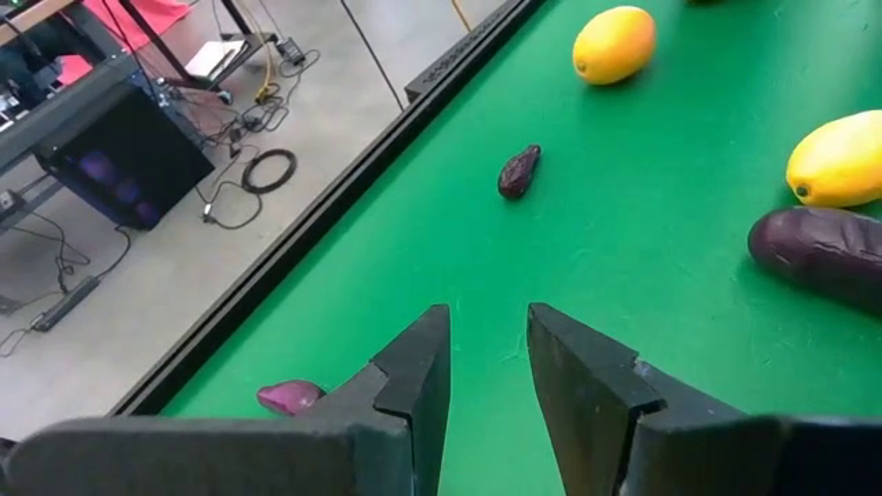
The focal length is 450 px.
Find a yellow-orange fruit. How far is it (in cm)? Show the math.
Location: (613, 47)
Edge pixels: (575, 64), (653, 25)
Apparent size = √((653 - 575)² + (64 - 25)²) = 87 px
Real size ≈ 7.0 cm
Depth = focal length · real size / apparent size = 450 · 7.0 / 87 = 36.2 cm
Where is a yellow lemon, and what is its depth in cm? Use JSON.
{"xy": [834, 166], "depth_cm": 24.8}
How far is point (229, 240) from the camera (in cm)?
186.3
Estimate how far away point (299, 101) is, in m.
2.419
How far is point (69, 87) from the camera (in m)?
1.864
